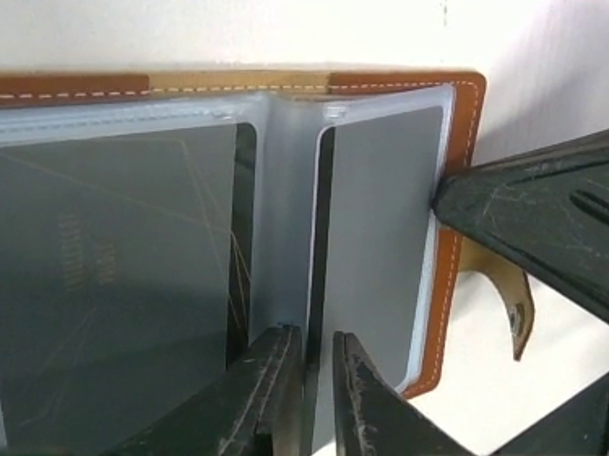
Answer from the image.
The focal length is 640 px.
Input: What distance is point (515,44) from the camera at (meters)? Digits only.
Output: 0.184
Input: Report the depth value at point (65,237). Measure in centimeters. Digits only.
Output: 11.6
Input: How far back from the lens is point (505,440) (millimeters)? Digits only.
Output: 278
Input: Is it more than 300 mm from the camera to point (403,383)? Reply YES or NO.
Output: NO.
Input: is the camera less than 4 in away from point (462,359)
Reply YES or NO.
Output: NO.
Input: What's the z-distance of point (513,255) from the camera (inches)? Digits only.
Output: 6.5
